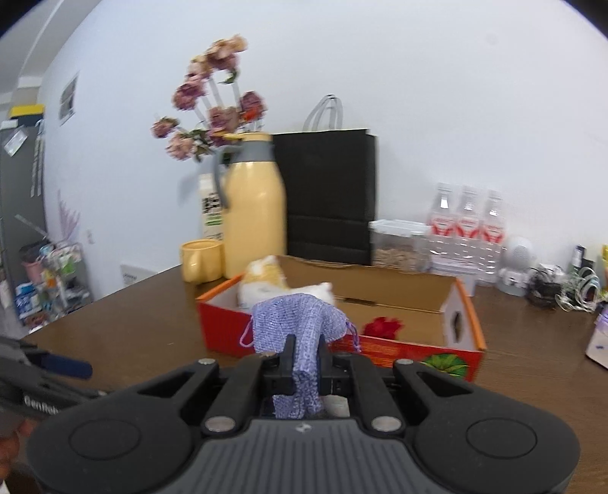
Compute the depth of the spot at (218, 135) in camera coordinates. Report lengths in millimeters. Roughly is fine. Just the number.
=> 573
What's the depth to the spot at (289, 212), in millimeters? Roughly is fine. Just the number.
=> 677
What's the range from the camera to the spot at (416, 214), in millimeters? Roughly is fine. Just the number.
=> 650
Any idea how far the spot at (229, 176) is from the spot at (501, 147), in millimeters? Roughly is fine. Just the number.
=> 634
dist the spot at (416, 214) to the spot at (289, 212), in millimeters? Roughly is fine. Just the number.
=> 313
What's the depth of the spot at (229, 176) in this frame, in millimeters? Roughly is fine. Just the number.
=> 543
